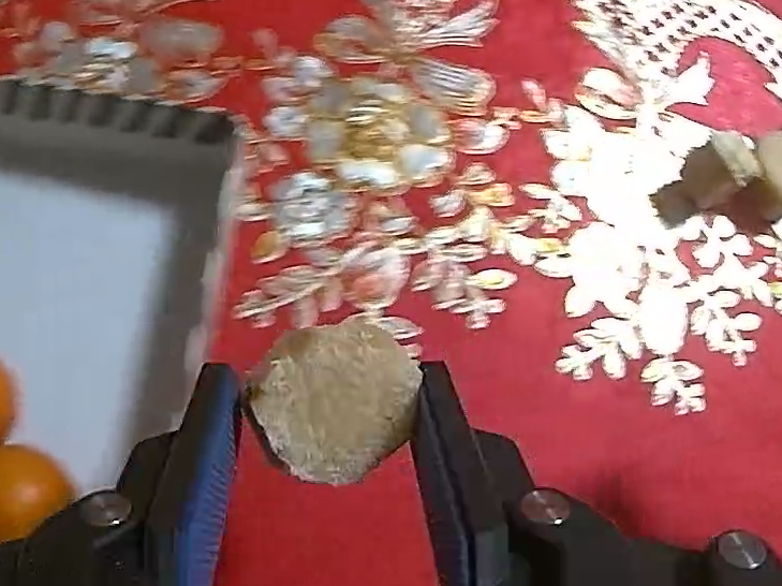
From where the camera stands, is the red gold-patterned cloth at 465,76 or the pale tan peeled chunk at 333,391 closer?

The pale tan peeled chunk.

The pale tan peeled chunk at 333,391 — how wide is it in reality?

2.8 cm.

